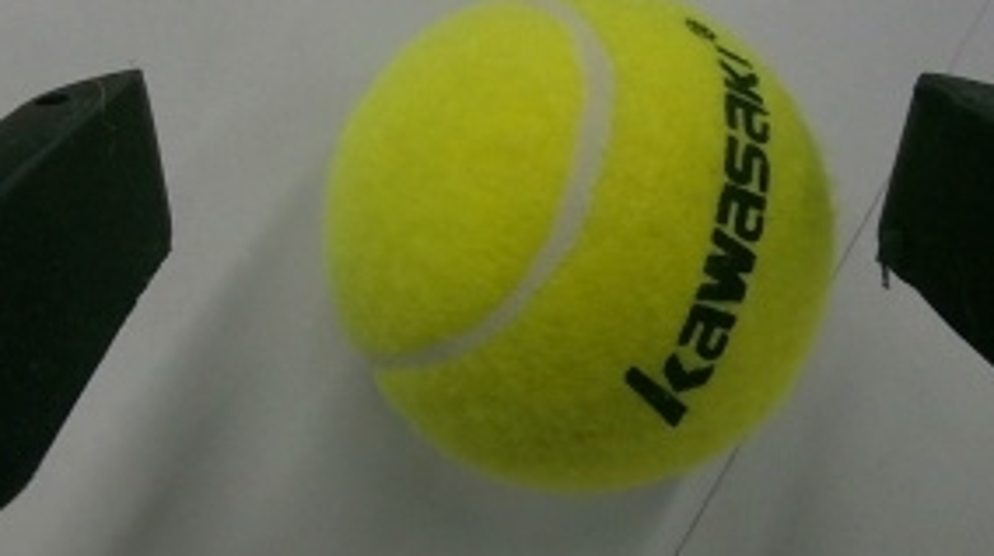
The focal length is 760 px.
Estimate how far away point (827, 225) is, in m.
0.086
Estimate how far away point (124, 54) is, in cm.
13.8
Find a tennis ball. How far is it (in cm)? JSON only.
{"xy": [582, 201], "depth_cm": 7.2}
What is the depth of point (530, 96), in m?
0.077
